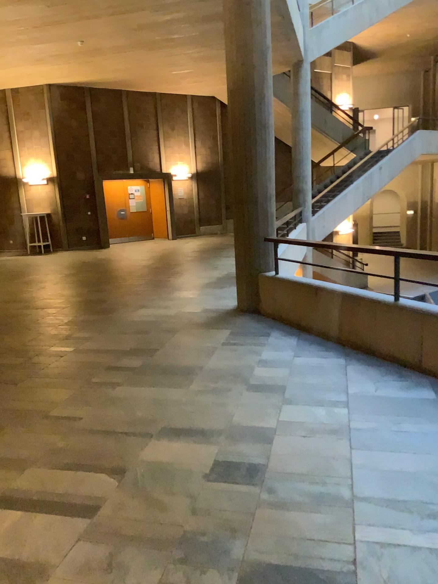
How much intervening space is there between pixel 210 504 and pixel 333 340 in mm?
2737

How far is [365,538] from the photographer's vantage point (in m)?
2.08

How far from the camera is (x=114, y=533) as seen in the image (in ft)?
7.24

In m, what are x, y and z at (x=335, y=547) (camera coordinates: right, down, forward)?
(0.49, 1.10, 2.04)

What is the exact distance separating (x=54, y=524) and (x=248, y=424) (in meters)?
1.34

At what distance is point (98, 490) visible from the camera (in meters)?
2.54

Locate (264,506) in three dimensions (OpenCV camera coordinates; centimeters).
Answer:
(23, 107, 234)

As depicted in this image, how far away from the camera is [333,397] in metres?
3.52

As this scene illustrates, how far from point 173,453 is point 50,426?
0.99 m

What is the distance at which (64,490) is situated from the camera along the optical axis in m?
2.56

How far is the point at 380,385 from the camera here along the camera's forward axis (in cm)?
368

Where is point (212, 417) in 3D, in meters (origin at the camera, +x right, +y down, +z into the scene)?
(-0.04, 0.90, 3.30)

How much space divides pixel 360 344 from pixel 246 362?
1.08 metres

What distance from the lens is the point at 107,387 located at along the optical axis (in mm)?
3895

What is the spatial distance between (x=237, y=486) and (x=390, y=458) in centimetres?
88

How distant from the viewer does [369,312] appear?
4.37 metres

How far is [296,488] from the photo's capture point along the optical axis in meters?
2.47
